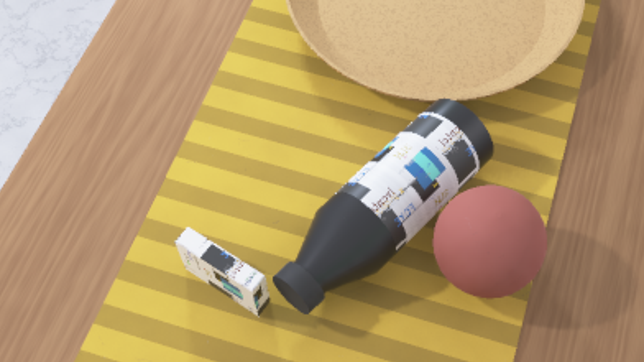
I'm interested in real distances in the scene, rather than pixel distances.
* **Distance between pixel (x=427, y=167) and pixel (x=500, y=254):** 7.3 cm
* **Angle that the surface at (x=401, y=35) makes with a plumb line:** 90 deg
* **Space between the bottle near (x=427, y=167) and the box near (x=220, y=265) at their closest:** 0.4 cm
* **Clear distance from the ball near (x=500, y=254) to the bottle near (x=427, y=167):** 0.6 cm
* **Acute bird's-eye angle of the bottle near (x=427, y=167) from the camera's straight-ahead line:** 47 deg
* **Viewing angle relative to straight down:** 32 deg
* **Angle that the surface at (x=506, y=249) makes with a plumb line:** 55 deg
